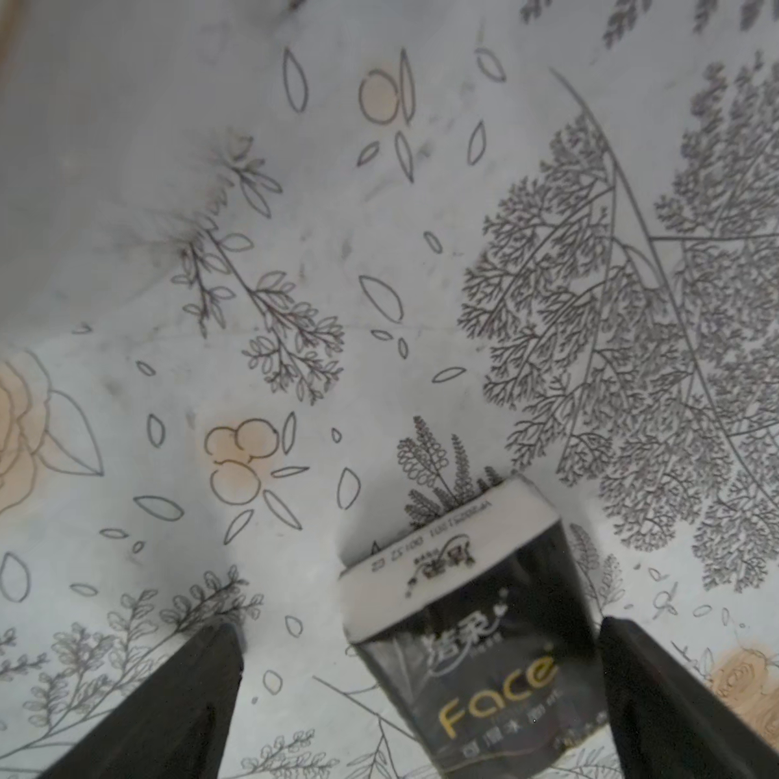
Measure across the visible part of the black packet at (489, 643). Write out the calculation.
Real span ≈ 4.4 cm
Edge pixels: (390, 699), (583, 592)
Span in the image = sqrt((583 - 390)^2 + (699 - 592)^2) = 221 px
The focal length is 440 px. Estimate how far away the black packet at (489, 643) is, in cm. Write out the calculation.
Distance = focal length * real span / span in the image = 440 * 4.4 / 221 = 8.8 cm
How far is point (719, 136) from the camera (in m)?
0.098
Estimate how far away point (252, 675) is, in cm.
10.2
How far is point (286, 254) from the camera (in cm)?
8.1
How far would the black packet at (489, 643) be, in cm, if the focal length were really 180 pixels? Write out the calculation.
Distance = focal length * real span / span in the image = 180 * 4.4 / 221 = 3.6 cm
